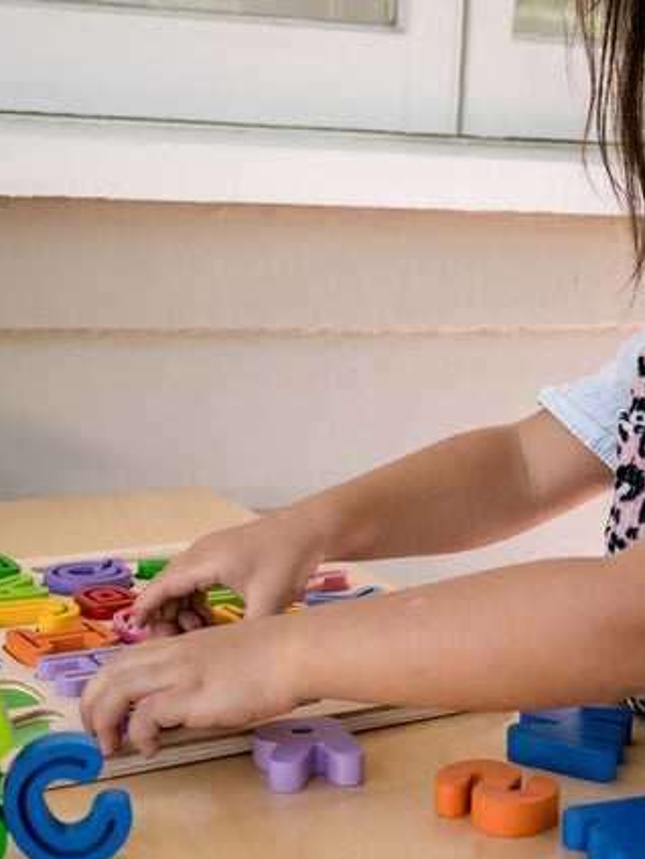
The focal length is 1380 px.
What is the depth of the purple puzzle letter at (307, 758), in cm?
64.6
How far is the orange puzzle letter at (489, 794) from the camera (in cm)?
60.7
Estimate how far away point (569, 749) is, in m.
0.67
